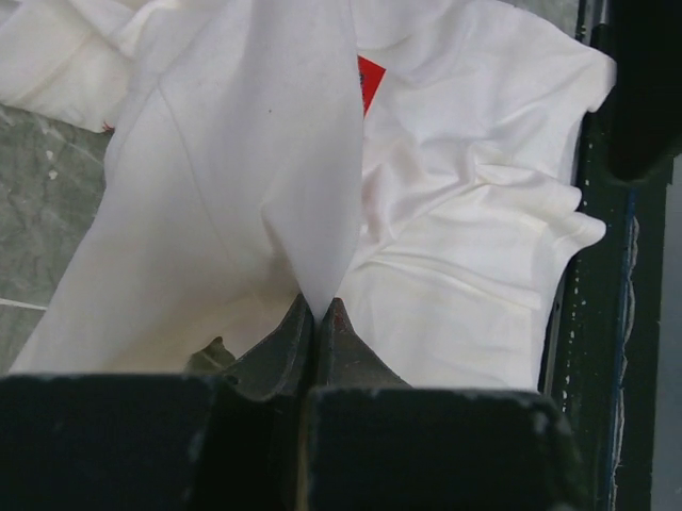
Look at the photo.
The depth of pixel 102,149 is 23.0 cm.
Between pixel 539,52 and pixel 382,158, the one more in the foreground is pixel 382,158.
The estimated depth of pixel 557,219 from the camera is 33.4 cm.
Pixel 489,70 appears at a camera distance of 33.7 cm.
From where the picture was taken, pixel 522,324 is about 33.4 cm away.
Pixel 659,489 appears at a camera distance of 38.0 cm.
